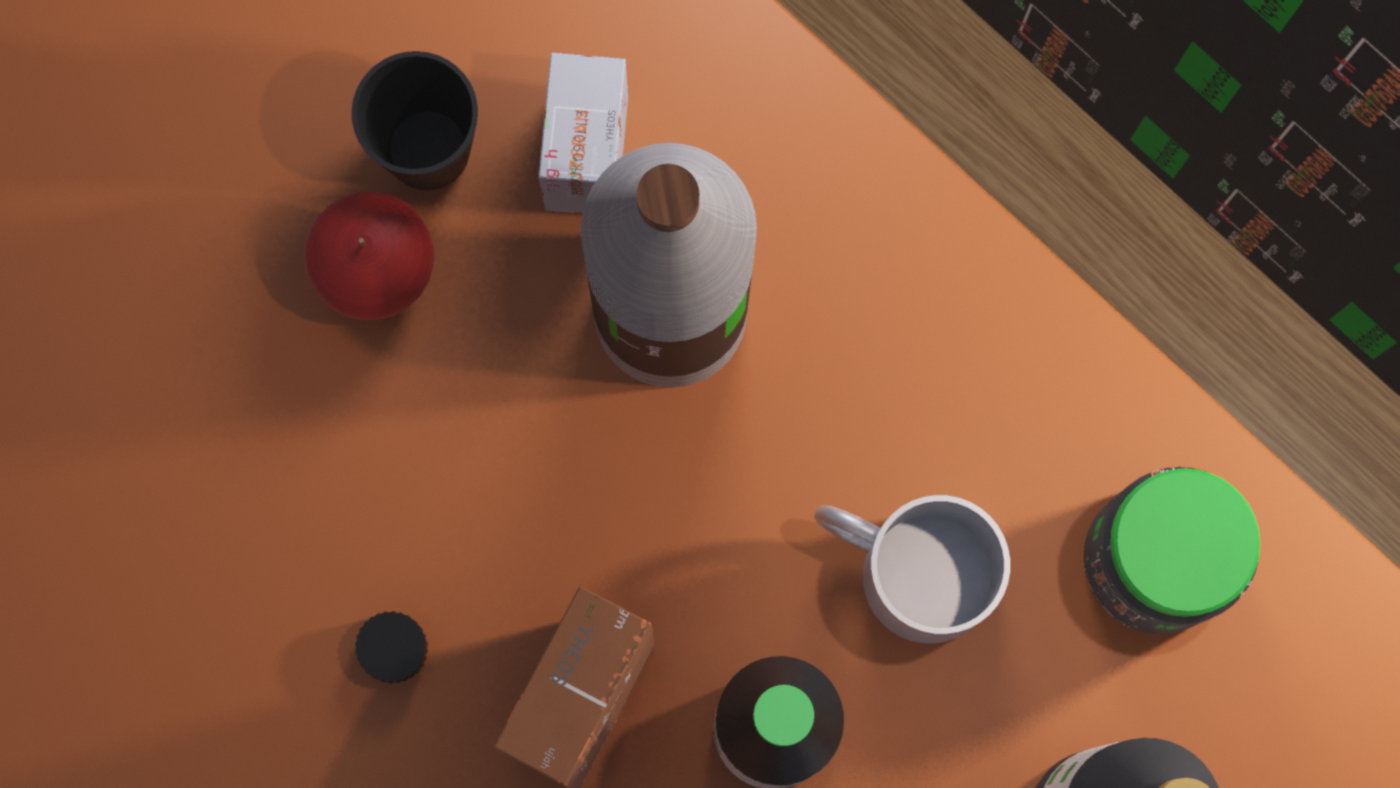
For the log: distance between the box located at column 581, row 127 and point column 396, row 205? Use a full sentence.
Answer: As the crow flies, the box located at column 581, row 127 to point column 396, row 205 is 0.12 metres.
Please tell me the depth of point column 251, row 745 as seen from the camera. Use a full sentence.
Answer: Point column 251, row 745 has a depth from the camera of 1.67 metres.
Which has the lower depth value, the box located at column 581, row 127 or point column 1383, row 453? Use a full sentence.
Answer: Comparing how far the box located at column 581, row 127 and point column 1383, row 453 are from the camera, the nearer is the box located at column 581, row 127.
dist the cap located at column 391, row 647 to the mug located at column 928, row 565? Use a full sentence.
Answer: The vector from the cap located at column 391, row 647 to the mug located at column 928, row 565 has a length of 0.31 metres.
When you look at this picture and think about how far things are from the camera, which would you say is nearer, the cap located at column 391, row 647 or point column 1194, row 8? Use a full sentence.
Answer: When the cap located at column 391, row 647 and point column 1194, row 8 are compared by distance to the camera, the closer is the cap located at column 391, row 647.
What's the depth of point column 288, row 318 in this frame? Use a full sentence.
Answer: From where the picture was taken, point column 288, row 318 is about 1.71 metres away.
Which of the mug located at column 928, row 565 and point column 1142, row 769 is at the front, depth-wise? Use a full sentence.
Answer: Of the mug located at column 928, row 565 and point column 1142, row 769, the lower depth value goes to point column 1142, row 769.
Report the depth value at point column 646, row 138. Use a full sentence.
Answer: The depth of point column 646, row 138 is 1.73 metres.
